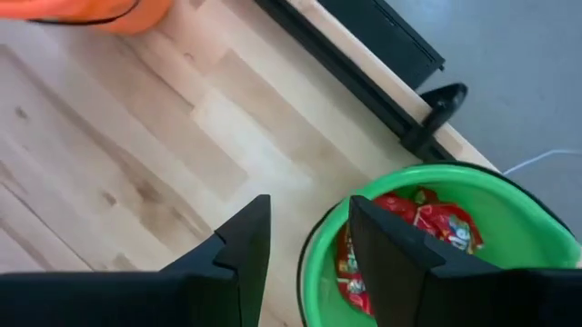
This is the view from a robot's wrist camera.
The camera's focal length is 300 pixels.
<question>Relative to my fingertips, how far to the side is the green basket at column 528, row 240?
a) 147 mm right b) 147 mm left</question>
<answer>a)</answer>
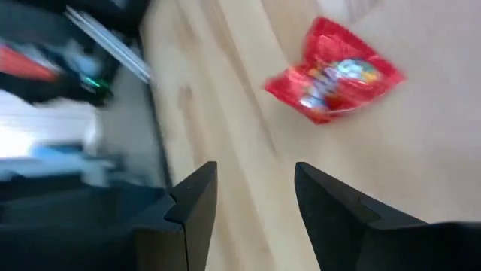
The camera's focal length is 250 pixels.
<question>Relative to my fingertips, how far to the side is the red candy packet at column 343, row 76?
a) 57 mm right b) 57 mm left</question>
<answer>a)</answer>
